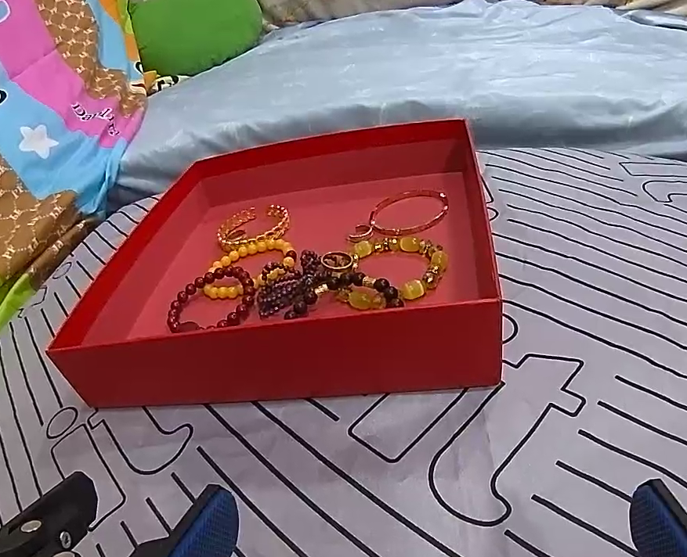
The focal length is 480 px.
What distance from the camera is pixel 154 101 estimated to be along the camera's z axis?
0.84 meters

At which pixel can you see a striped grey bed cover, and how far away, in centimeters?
(589, 456), 16.7 centimeters

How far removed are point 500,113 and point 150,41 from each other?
89.3 centimetres

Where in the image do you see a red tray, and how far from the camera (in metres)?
(307,350), 0.204 metres

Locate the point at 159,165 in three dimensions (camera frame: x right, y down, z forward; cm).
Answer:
(-23.4, -14.7, 57.2)

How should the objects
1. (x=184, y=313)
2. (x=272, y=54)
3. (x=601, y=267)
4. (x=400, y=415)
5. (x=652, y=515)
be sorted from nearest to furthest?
(x=652, y=515)
(x=400, y=415)
(x=601, y=267)
(x=184, y=313)
(x=272, y=54)

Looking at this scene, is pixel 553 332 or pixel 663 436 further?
pixel 553 332

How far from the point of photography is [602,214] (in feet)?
1.00

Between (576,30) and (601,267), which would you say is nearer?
(601,267)

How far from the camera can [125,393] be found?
0.25 m

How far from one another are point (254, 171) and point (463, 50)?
446 mm

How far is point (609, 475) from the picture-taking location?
0.16 metres

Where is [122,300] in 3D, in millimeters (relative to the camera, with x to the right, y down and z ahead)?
(-152, 9, 308)

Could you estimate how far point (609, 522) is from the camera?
14.1 cm

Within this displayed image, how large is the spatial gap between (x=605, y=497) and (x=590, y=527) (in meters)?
0.01

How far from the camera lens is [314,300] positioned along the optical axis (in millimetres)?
279

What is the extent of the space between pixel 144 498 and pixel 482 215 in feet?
0.72

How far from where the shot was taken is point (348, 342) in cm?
19.8

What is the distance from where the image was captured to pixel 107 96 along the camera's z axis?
0.71 metres
